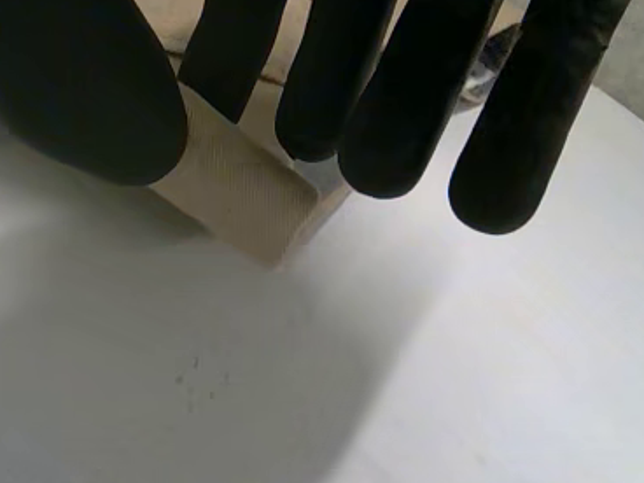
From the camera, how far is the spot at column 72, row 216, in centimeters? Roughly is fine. Roughly 31 cm.
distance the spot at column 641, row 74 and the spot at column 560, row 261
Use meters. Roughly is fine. Roughly 0.26 m.
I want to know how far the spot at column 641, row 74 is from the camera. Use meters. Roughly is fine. Roughly 0.60 m.
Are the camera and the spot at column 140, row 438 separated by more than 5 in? Yes.
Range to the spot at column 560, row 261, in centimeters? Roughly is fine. Roughly 44 cm.
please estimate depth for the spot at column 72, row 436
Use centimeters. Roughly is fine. Roughly 25 cm.
